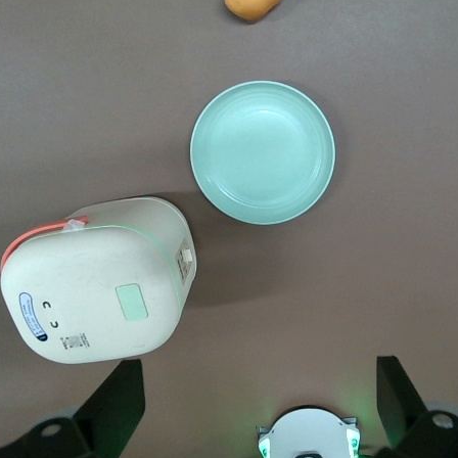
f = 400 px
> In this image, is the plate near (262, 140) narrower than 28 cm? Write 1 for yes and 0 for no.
1
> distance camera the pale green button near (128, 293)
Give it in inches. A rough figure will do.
17 in
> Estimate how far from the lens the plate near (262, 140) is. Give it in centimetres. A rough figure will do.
55 cm
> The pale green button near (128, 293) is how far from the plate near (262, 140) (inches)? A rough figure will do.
11 in
